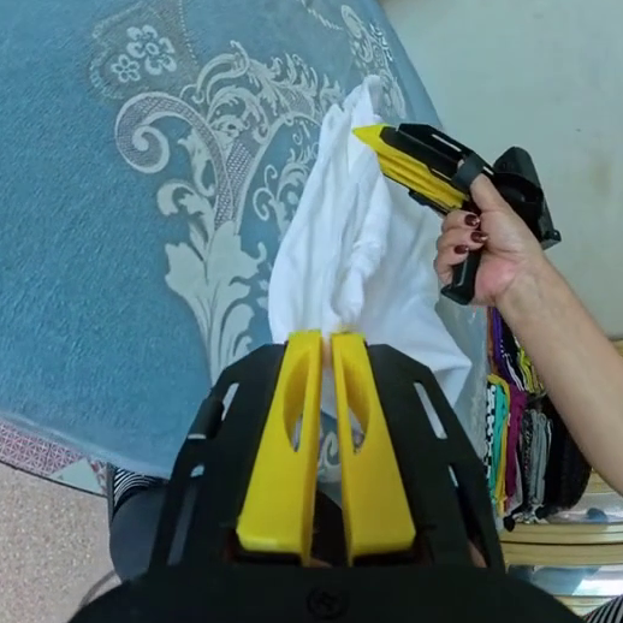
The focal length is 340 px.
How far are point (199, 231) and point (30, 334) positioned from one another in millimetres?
167

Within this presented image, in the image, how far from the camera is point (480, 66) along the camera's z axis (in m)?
1.166

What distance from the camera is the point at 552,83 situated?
1094mm

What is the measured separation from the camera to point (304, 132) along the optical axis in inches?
18.68

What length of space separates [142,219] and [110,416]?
0.499 feet

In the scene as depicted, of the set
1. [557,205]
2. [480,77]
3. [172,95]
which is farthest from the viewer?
[557,205]

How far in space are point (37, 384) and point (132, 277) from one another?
0.102m

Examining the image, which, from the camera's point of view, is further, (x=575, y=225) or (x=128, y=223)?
(x=575, y=225)

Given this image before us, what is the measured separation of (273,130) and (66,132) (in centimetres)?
27.3

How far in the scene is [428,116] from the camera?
1215 mm

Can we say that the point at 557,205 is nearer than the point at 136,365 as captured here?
No

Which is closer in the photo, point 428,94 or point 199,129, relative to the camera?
point 199,129

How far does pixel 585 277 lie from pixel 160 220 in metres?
2.731

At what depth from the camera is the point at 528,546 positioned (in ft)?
6.516

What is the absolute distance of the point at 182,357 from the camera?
254mm

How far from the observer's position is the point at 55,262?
18.5 cm

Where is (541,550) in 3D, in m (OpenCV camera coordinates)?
(1.897, 1.916, 1.898)

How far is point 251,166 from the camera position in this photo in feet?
1.212

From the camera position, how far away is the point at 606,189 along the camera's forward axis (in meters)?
1.393

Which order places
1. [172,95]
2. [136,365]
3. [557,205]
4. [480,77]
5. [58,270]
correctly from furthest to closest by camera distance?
[557,205], [480,77], [172,95], [136,365], [58,270]

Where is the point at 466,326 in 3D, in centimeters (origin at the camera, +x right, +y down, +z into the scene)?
(57.7, 4.7, 117.8)

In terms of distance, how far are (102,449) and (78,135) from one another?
0.246 metres

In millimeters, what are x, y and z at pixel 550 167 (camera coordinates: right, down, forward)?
(1254, -801, 1445)
